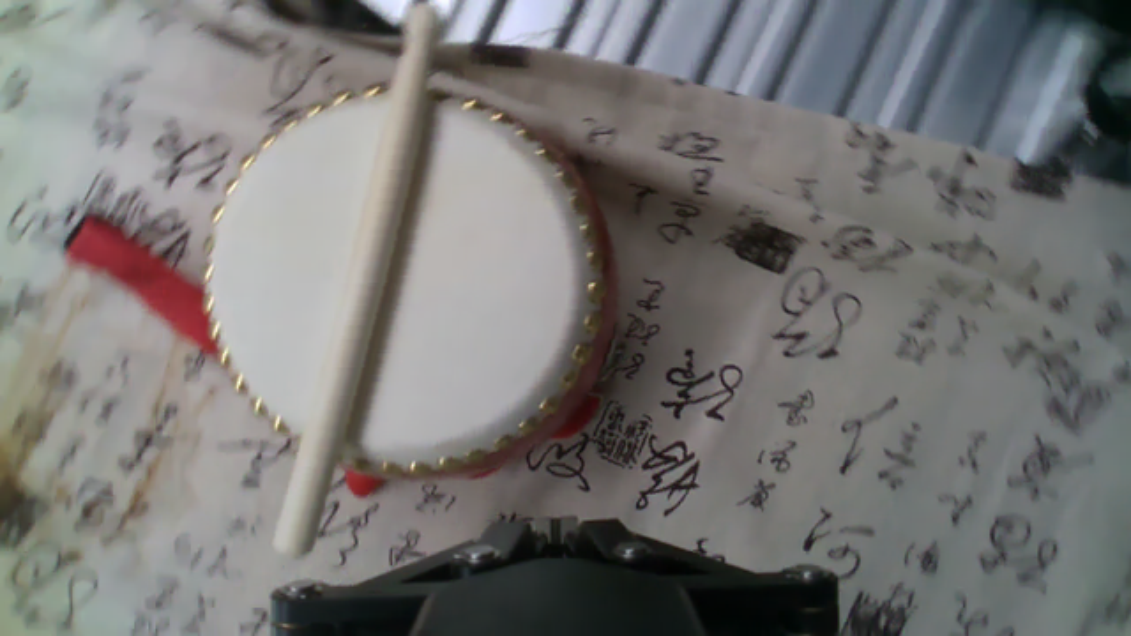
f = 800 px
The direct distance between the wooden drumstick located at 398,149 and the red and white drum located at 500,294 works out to 70 millimetres.
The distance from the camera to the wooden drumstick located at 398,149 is 314 millimetres.
